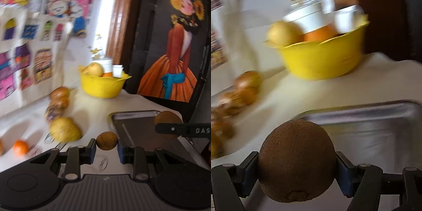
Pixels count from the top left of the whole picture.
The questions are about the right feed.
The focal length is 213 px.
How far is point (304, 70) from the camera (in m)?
0.41
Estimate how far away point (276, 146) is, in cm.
11.8
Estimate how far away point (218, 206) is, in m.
0.06
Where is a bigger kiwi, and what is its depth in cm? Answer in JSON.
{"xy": [297, 160], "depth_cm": 11.1}
